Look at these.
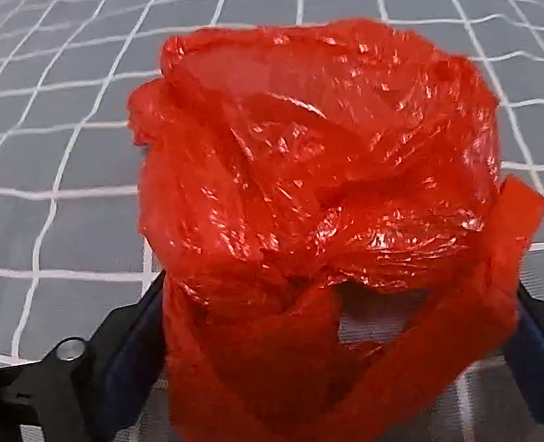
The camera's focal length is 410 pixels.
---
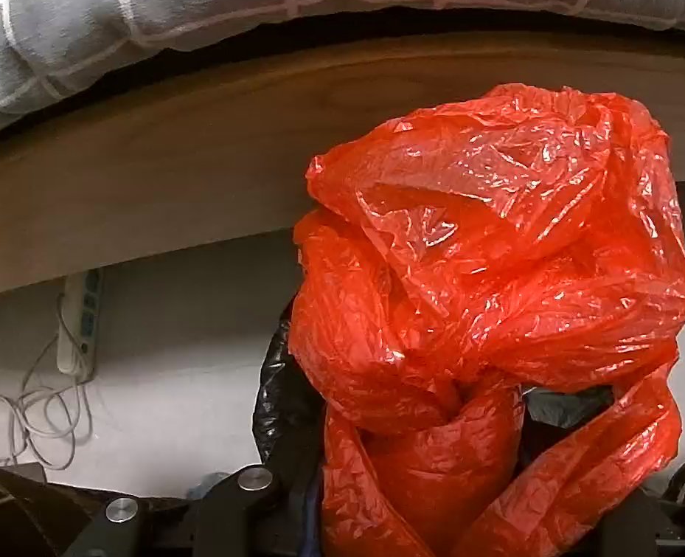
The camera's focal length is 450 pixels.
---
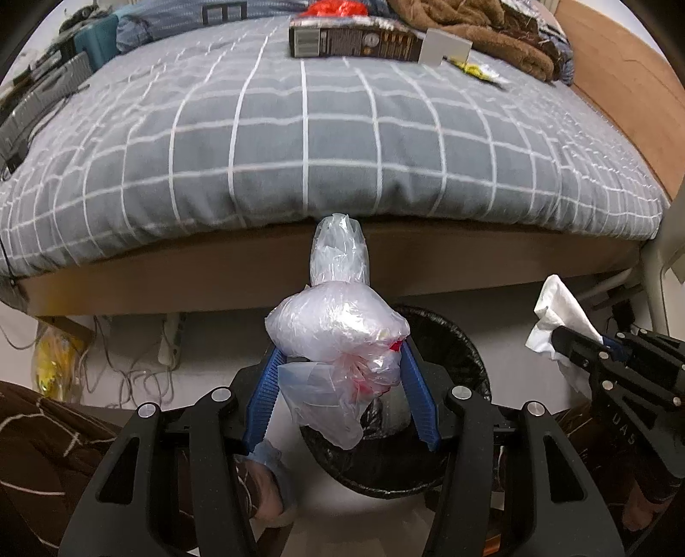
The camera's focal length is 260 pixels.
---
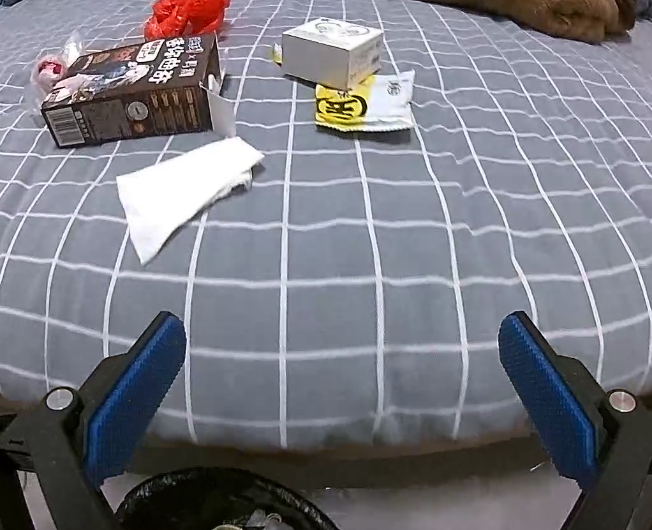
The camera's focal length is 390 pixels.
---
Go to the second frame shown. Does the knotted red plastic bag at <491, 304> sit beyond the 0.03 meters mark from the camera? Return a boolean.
True
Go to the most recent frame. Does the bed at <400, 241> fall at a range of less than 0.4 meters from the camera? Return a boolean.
True
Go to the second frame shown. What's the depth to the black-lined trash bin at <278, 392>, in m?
0.304 meters
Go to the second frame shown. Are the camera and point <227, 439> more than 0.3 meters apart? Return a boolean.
True
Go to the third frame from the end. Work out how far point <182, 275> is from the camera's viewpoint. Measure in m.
0.608 meters
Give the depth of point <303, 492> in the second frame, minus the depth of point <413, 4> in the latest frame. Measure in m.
-0.452 meters
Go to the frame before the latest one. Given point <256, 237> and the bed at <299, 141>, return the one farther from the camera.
Point <256, 237>
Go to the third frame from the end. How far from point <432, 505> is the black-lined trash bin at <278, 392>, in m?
0.242 meters
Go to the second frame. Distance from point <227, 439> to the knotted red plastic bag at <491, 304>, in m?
0.554 meters
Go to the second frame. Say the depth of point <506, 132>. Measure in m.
0.077 meters
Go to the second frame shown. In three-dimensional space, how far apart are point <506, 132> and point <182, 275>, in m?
0.589 meters
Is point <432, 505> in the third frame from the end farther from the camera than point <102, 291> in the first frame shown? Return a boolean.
False
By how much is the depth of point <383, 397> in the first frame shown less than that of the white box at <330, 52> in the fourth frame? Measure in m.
0.215 meters
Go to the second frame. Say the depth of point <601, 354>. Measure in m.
0.065 meters
